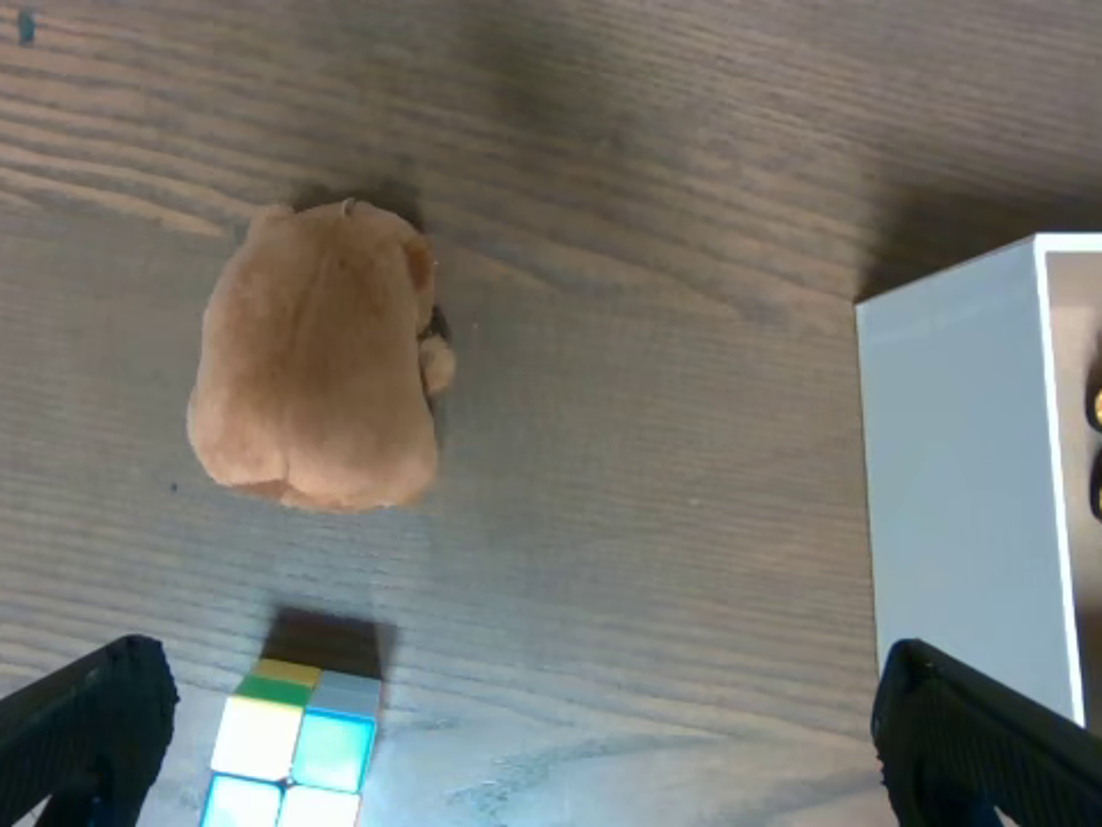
Would a 21 centimeters slot accommodate the brown plush toy at [327, 354] widthwise?
Yes.

